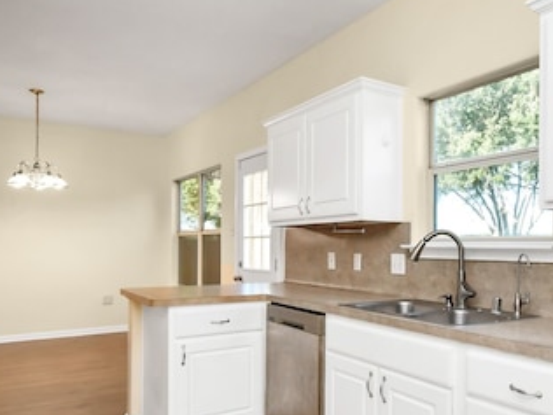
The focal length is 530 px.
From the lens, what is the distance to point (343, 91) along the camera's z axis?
9.81 ft

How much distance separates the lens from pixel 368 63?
3.38 m

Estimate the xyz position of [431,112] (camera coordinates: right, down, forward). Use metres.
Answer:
(0.90, -0.54, 2.97)

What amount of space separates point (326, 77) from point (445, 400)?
103 inches

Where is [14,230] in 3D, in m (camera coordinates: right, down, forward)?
(-3.01, 0.29, 6.55)

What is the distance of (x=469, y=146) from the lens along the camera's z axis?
8.84 feet

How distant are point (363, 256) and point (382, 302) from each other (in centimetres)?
67

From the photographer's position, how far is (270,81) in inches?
183

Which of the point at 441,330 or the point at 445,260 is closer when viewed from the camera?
the point at 441,330

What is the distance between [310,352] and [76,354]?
3767 mm

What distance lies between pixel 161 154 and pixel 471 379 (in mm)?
6252

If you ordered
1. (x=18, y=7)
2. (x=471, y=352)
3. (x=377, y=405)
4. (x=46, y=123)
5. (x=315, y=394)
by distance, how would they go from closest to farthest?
(x=471, y=352) < (x=377, y=405) < (x=315, y=394) < (x=18, y=7) < (x=46, y=123)

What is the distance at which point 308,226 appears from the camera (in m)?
3.76

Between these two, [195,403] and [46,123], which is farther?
[46,123]

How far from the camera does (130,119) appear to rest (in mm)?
6497

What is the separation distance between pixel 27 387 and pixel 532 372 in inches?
163

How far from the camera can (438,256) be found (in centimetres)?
268

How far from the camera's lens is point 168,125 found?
6723 mm

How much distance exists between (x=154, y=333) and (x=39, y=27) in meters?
2.25

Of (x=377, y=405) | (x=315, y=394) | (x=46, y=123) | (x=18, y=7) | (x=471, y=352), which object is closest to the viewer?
(x=471, y=352)

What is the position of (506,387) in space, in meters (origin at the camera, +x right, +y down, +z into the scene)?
(0.73, 0.57, 1.56)

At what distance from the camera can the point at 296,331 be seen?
2.78 m

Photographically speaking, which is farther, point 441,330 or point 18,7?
point 18,7
